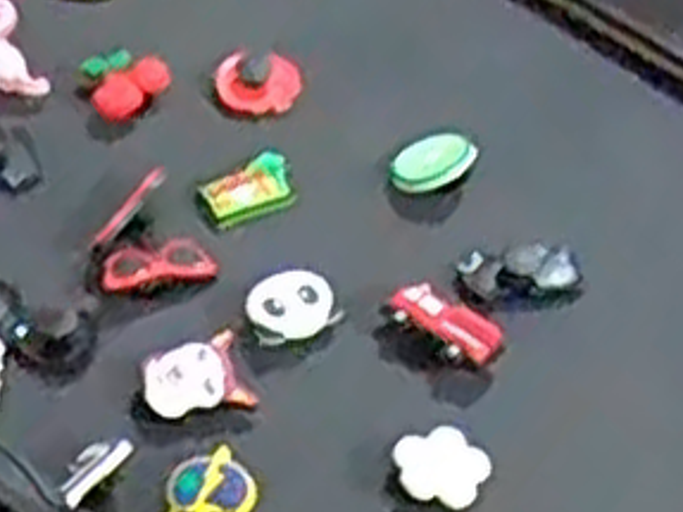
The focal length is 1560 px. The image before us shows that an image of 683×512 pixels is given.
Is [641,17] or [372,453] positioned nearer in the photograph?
[372,453]

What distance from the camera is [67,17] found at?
1.679ft

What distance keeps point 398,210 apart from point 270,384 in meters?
0.074

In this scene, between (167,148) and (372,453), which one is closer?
(372,453)

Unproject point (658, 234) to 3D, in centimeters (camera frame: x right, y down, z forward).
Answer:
(9.3, -0.6, 46.1)

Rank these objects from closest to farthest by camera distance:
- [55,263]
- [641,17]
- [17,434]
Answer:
[17,434] < [55,263] < [641,17]

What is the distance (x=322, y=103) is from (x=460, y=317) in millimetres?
100

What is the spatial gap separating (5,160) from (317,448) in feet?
0.450

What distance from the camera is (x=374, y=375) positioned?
1.389ft

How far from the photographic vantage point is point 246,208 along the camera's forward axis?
1.506 feet

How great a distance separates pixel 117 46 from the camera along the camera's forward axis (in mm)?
503

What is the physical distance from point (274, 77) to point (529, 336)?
12.3 cm

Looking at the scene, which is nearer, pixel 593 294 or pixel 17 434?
pixel 17 434

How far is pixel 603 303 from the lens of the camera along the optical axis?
446mm

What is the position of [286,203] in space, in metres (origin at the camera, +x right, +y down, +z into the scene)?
(-0.016, -0.015, 0.462)

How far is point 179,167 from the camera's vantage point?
468 millimetres

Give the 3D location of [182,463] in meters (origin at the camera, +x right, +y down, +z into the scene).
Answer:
(-0.041, 0.053, 0.397)

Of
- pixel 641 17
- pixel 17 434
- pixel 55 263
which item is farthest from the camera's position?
pixel 641 17

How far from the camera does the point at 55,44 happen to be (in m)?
0.501

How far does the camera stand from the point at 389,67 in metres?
0.499

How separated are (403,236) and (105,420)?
105mm

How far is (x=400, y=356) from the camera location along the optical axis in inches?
16.90

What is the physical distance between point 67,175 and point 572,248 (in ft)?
0.494
